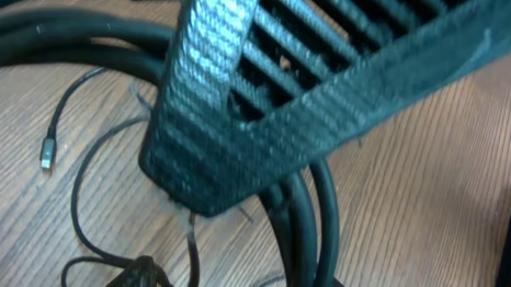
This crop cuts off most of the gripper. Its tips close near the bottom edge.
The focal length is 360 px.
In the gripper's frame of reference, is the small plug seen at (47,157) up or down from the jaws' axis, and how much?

Down 3 inches.

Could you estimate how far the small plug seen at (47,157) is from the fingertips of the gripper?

11 inches.

